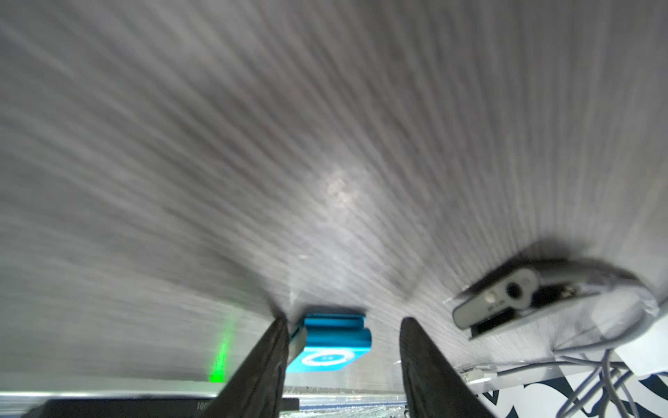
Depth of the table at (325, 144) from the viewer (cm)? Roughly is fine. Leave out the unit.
4
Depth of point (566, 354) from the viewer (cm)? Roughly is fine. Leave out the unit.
27
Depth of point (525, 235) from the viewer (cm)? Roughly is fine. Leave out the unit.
7
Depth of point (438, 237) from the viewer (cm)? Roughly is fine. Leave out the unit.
6
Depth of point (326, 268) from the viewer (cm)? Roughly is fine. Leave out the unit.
7
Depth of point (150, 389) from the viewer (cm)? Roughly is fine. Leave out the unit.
15
